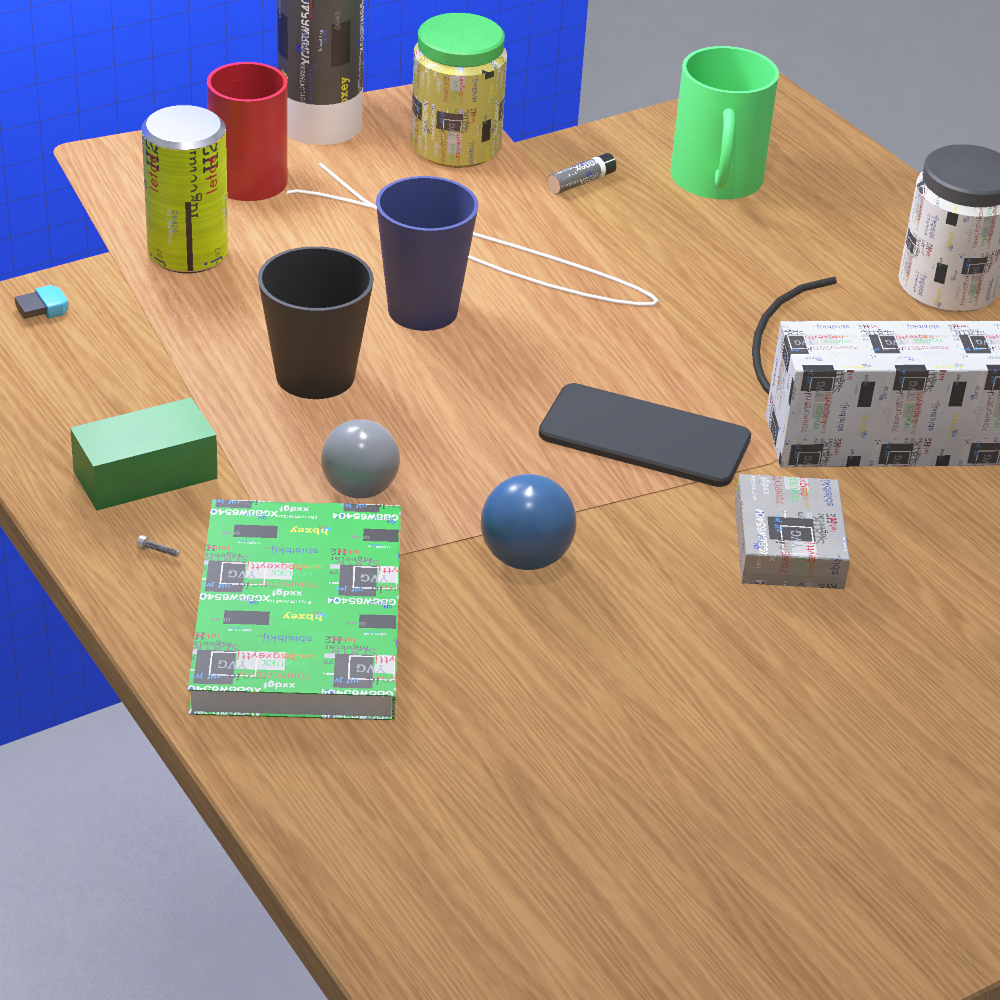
[request] How much greater is the camera distance to the spot at x=521, y=125 than to the block at x=144, y=453? Use centimeters. Digits only.
[reply] 90
[request] If you measured straight from the block at x=144, y=453 to the box at x=791, y=531 with a ruler, what would you get? Use centimeters. Digits only.
[reply] 46
[request] For the spot at x=986, y=87 and the spot at x=255, y=145, whose distance to the camera is larger?
[reply] spot at x=986, y=87
[request] Please tell me the depth of the cup at x=315, y=335 as seen from the camera. Use centimeters. Digits only.
[reply] 172
[request] At what distance from the camera does the box at x=791, y=531 appear? Use centimeters. Digits only.
[reply] 163
